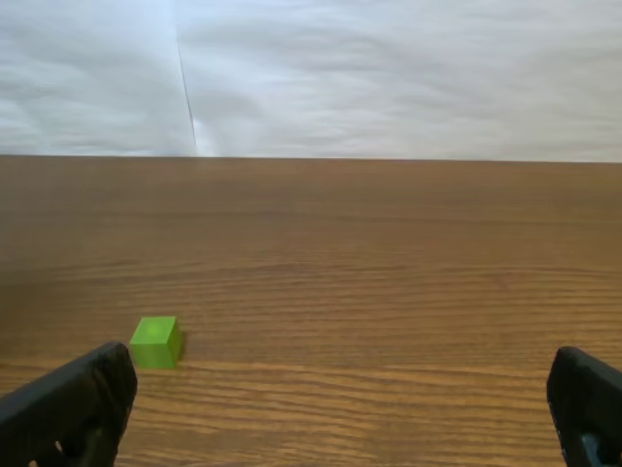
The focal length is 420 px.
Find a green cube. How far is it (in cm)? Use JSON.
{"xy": [157, 337], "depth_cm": 29.5}
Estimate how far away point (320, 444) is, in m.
0.26
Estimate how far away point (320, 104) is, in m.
0.58
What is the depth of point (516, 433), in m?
0.26
